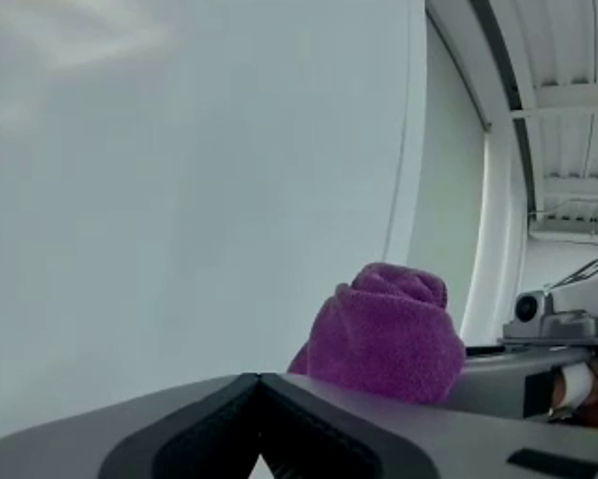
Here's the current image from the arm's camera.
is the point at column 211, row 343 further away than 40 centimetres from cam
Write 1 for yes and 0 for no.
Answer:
0
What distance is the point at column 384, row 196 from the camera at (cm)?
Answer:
approximately 50.9 centimetres
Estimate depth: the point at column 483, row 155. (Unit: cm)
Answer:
approximately 199.3 centimetres
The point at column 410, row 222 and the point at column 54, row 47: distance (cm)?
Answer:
approximately 63.0 centimetres
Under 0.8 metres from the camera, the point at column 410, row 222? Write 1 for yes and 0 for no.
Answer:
1
